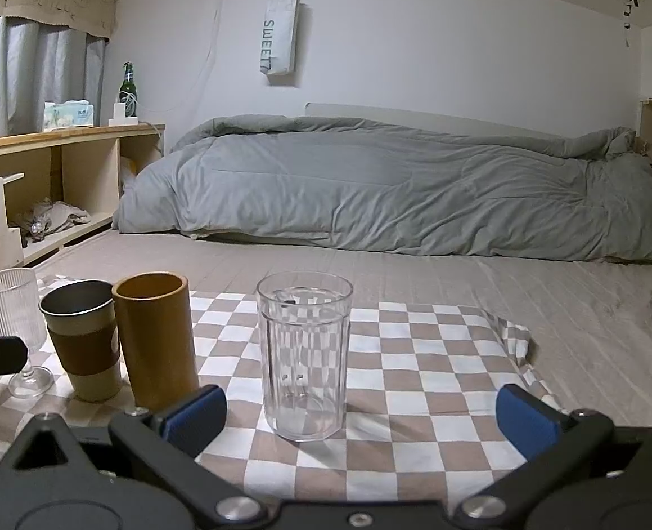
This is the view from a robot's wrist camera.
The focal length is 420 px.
Looking at pixel (548, 49) and the bamboo cup seen at (156, 338), the camera sits closer to the bamboo cup seen at (156, 338).
Looking at pixel (524, 325) and pixel (534, 107), the camera sits closer to pixel (524, 325).
Looking at pixel (265, 478) and pixel (511, 38), the camera sits closer to pixel (265, 478).
Seen from the camera, pixel (539, 141) lies at a depth of 135.3 cm.
Seen from the camera, pixel (617, 1) lies at a depth of 106.2 cm.
The bamboo cup seen at (156, 338) and pixel (548, 49) are 165.4 cm apart.
